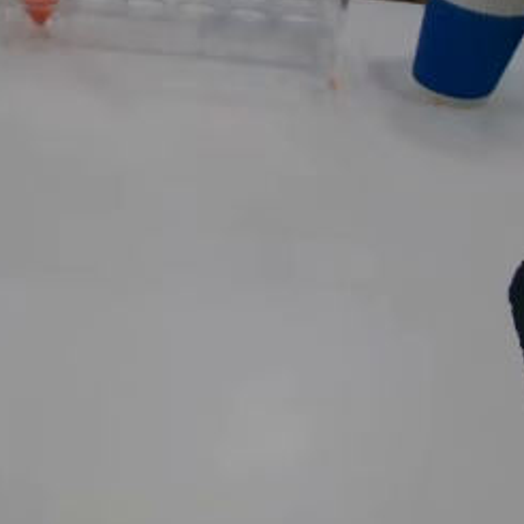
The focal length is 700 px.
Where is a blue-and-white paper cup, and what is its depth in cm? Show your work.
Location: (484, 5)
Edges: (426, 8), (523, 33)
Span in the image = √((523 - 426)² + (33 - 8)²) = 100 px
Real span ≈ 6.4 cm
Distance = focal length × real span / span in the image = 700 × 6.4 / 100 = 44.8 cm
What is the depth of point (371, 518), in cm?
24.9
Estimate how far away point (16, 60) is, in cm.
47.7
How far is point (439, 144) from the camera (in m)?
0.446
